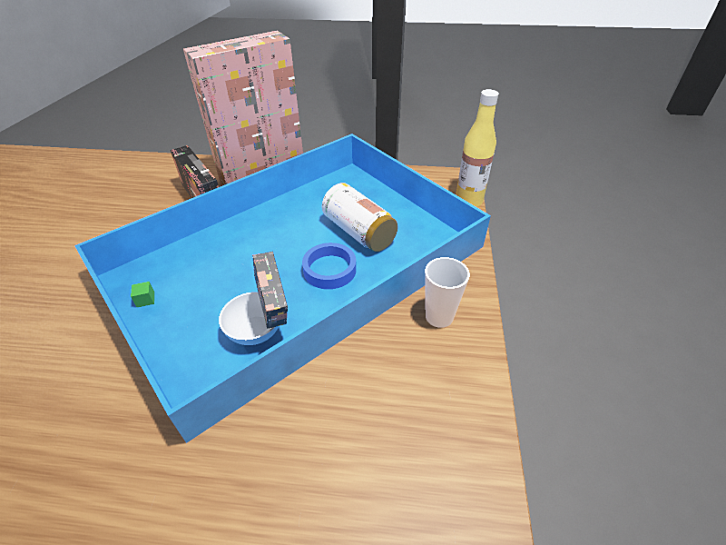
Relative to the camera, the bowl at column 245, row 320 sits at a depth of 72 centimetres.
The jar at column 359, row 217 sits 80 centimetres from the camera.
The depth at the box at column 192, row 172 is 88 centimetres.
The jar at column 359, row 217 and the box at column 192, row 172 are 36 centimetres apart.
Out of the surface at column 615, row 351 and the surface at column 455, row 174, closest to the camera is the surface at column 455, row 174.
Between the surface at column 356, row 250 and the surface at column 351, row 168, the object deeper in the scene is the surface at column 351, row 168.
Comparing how far the surface at column 283, row 106 and the surface at column 265, row 254 are from the camera, the nearer is the surface at column 265, row 254.
From the viewpoint of this photo, the surface at column 358, row 361 is 67 centimetres away.
